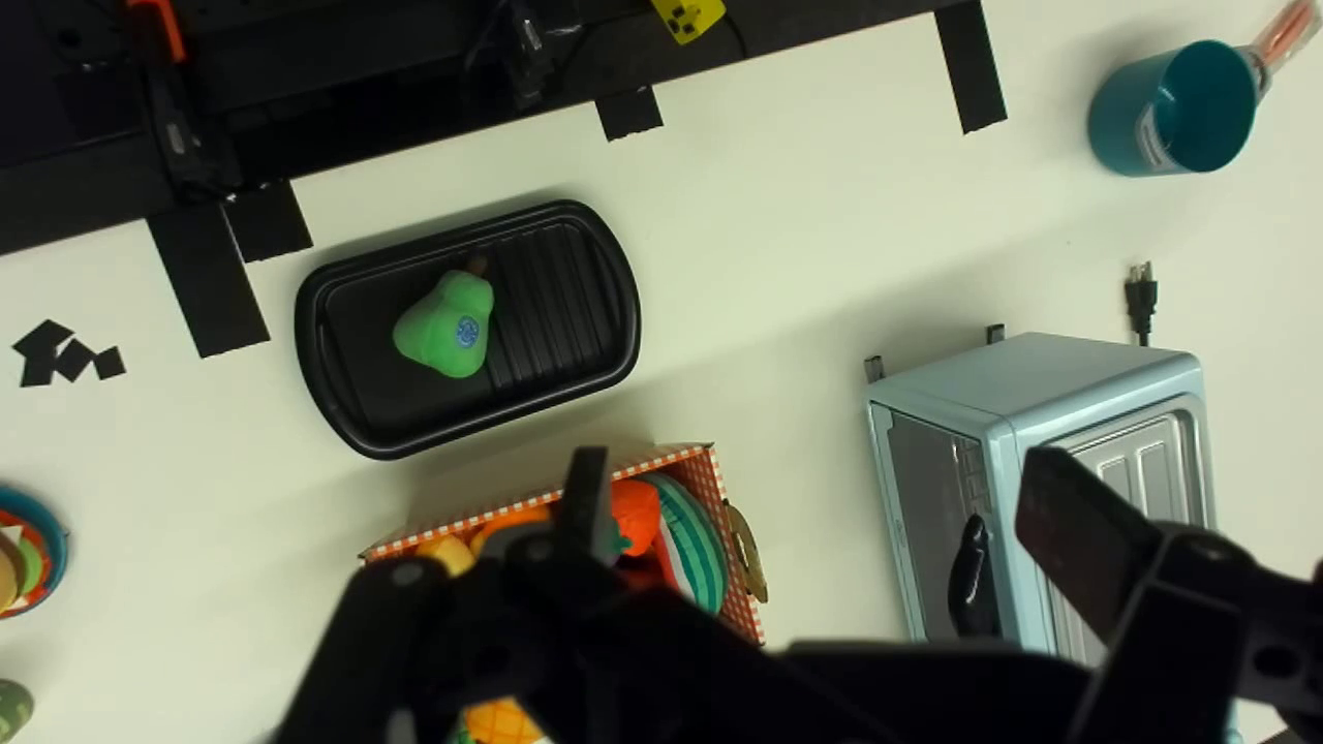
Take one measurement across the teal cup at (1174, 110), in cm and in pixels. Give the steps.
Actual span ≈ 10.0 cm
Edge pixels: (1169, 51), (1180, 173)
Span in the image = √((1180 - 1169)² + (173 - 51)²) = 122 px
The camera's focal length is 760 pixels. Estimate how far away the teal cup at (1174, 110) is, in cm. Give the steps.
Distance = focal length × actual span / span in the image = 760 × 10.0 / 122 = 62.3 cm
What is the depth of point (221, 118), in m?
0.510
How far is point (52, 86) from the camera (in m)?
0.498
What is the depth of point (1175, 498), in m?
0.547
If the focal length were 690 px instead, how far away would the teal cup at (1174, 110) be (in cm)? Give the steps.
Distance = focal length × actual span / span in the image = 690 × 10.0 / 122 = 56.6 cm
